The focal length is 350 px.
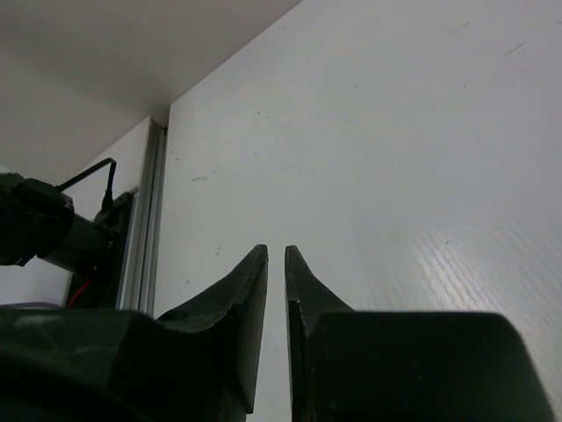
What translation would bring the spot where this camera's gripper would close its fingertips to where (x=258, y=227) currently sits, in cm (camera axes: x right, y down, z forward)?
(-2.1, -0.2, 16.4)

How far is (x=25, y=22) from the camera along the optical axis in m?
0.497

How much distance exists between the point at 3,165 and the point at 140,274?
0.470 meters

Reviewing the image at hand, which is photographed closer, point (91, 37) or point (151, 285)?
point (151, 285)

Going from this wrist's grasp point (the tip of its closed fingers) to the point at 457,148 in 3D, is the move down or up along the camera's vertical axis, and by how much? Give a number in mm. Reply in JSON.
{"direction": "up", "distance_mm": 62}

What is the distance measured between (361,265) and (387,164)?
0.282ft

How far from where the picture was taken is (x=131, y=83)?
1.912 ft

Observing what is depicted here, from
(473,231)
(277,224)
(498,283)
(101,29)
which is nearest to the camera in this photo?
(498,283)

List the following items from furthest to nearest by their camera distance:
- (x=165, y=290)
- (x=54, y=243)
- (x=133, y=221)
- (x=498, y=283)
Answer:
(x=133, y=221)
(x=54, y=243)
(x=165, y=290)
(x=498, y=283)

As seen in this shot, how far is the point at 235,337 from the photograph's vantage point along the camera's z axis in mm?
74

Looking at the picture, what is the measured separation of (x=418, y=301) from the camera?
0.202 metres

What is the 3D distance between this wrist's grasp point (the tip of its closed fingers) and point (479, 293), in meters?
0.119

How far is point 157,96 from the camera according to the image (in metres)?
0.607

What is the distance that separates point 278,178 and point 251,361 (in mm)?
244

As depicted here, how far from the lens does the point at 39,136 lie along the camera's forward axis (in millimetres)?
614

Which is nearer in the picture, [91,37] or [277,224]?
[277,224]

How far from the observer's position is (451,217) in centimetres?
21.8

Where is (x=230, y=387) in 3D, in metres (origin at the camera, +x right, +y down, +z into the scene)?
(-0.012, 0.036, 0.069)

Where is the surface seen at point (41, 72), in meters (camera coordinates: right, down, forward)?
(-0.396, -0.217, 0.545)

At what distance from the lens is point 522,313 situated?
6.73 inches

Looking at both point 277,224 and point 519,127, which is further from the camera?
point 277,224

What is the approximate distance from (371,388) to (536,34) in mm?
328

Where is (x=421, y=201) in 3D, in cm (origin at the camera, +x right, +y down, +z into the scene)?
(9.1, -0.5, 23.6)

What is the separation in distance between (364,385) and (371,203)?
0.237 m

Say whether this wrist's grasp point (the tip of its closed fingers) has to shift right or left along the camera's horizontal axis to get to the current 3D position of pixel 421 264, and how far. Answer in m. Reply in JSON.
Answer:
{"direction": "right", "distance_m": 0.088}

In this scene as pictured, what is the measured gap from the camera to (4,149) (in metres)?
0.616

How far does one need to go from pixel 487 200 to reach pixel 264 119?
271 millimetres
